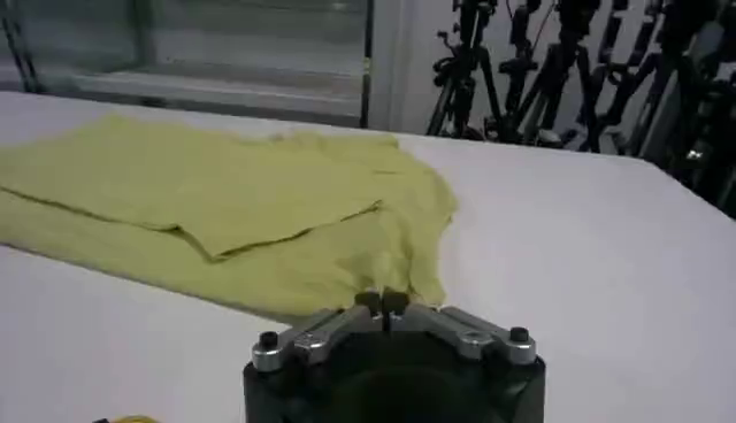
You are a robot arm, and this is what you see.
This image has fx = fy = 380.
- how far away is the surface at (595, 316) from the camera in this shot
Tell me briefly.
- The surface at (595, 316) lies at roughly 25.5 cm from the camera.
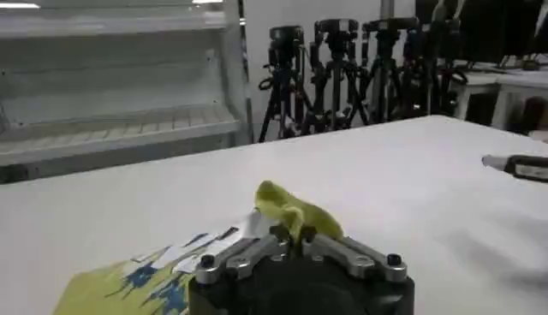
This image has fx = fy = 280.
- how far away is the surface at (341, 181) from the camera in this shot
Tell me briefly.
- The surface at (341, 181) lies at roughly 45.8 cm from the camera.
